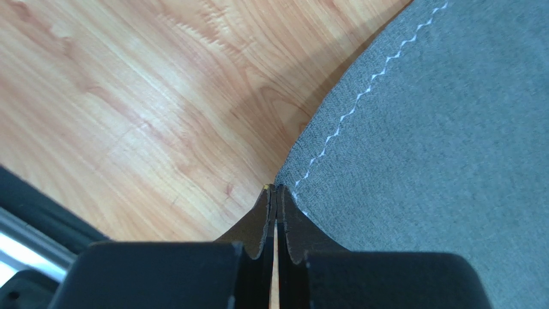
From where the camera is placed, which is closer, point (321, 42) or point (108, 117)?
point (108, 117)

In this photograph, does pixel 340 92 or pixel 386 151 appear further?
pixel 386 151

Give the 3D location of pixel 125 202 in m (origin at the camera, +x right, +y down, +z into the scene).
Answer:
(-0.116, 0.035, 0.210)

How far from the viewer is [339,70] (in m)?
0.228

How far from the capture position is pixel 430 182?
26.0 cm

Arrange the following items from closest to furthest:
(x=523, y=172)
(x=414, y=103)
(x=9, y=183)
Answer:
(x=9, y=183)
(x=414, y=103)
(x=523, y=172)

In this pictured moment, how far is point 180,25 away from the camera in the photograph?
19.4cm

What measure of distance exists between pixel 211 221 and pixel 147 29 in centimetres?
15.0

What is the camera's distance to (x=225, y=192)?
0.746ft

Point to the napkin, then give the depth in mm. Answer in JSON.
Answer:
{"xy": [438, 161], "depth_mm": 257}

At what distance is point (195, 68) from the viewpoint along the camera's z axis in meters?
0.202

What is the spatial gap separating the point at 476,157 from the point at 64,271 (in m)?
0.367

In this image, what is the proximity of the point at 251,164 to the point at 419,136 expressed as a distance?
0.151m

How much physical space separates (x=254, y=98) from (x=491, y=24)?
21.8cm

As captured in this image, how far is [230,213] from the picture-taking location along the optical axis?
232mm

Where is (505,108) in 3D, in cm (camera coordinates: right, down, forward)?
(21.6, -4.6, 26.1)

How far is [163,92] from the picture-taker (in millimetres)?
201

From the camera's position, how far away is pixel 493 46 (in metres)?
0.245
